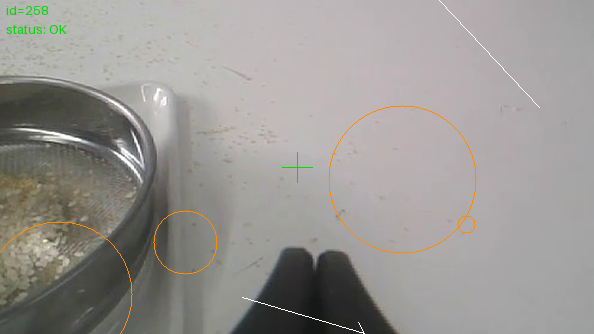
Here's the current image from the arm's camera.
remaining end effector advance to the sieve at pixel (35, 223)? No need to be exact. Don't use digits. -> Twenty-one centimetres.
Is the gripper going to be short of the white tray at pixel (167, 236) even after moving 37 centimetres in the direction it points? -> No.
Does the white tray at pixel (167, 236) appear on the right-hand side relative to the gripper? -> No.
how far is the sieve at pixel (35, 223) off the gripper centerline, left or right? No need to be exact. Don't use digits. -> Sixteen centimetres left.
